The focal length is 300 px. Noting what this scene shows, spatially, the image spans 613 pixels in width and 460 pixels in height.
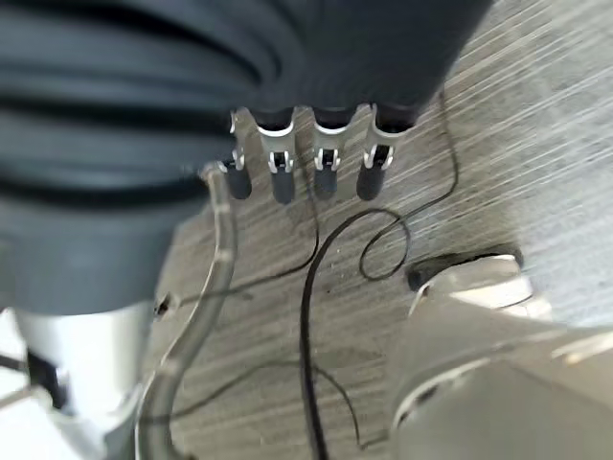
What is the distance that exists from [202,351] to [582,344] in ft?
2.533

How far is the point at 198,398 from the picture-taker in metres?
0.793

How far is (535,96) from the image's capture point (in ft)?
1.590

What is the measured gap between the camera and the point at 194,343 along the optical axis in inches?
17.08

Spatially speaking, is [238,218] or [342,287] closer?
[342,287]

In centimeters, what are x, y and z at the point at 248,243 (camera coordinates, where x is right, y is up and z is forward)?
(-10.1, 0.3, 70.0)

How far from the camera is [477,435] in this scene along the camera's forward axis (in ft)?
0.392

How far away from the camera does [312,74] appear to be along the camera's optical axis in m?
0.066

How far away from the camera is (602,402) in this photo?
0.336ft

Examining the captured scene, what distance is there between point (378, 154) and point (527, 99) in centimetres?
52.3

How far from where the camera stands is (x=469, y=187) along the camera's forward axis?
1.742ft

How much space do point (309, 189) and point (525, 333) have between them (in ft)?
1.707

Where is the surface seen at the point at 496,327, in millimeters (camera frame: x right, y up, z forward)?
(112, -45, 166)

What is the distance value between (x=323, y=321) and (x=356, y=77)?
617 mm

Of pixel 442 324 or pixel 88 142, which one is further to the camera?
pixel 442 324

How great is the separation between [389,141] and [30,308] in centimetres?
13.2

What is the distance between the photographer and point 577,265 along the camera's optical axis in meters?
0.487

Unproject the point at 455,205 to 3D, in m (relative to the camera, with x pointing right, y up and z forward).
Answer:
(0.292, 0.070, 0.542)

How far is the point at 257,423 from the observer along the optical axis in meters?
0.735

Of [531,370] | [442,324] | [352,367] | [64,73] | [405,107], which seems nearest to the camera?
[64,73]

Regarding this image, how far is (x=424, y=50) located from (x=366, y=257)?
0.558 metres

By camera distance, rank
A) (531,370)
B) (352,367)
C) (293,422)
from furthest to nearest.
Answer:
1. (293,422)
2. (352,367)
3. (531,370)
